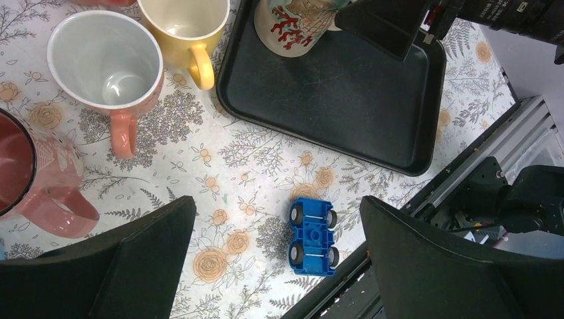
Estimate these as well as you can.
Operator: Suppose the frame were flipped horizontally; would the coral-print mug @ 292,21 then be leftward of the pink mug @ 42,166?
Robot: Yes.
Operator: If I tell you to grab whichever is farther right in the image, which do you take, the coral-print mug @ 292,21 or the pink mug @ 42,166?
Robot: The coral-print mug.
Operator: Would a student be correct in claiming the camera is closer to the pink mug @ 42,166 than to the coral-print mug @ 292,21?
Robot: Yes.
